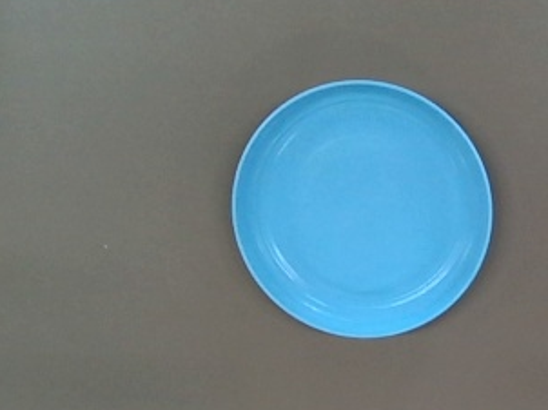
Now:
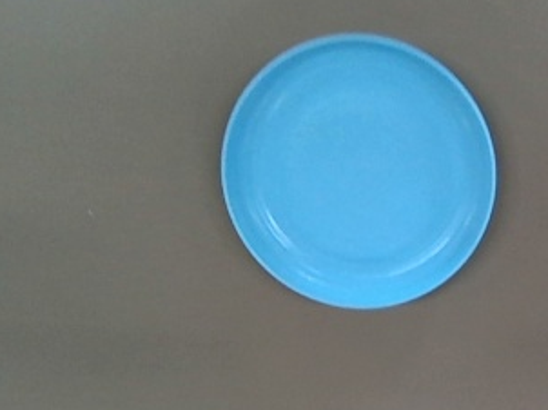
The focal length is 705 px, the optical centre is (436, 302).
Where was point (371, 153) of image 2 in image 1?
[374, 190]
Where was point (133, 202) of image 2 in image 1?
[146, 236]
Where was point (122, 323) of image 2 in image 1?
[132, 353]
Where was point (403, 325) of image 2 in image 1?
[404, 355]
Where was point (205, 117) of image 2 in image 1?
[217, 156]
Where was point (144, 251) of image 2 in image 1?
[155, 283]
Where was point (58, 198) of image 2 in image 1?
[75, 232]
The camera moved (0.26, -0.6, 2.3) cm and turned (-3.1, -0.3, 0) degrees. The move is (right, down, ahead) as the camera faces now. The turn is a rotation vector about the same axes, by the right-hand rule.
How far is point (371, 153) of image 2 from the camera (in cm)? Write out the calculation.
Match in image 1: (374, 190)
Lens distortion: small
With the camera's turn undone = (374, 190) rotated by (3.1, 0.3, 0) degrees = (377, 151)
Shift in x = 377 - 371 = 6 px, too small to triangulate
Depth: about 52.4 cm
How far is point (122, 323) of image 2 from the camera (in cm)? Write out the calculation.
Match in image 1: (132, 353)
Lens distortion: small
With the camera's turn undone = (132, 353) rotated by (3.1, 0.3, 0) degrees = (137, 315)
Shift in x = 137 - 122 = 15 px
Pixels from centre = 137 - 436 = -299 px
Depth = (focal length * move right - pixels from centre * move ahead) / shift = (705 * 0.26 - (-299) * 2.3) / 15 = (183.3 - (-687.7)) / 15 = 871 / 15 = 58.1 cm
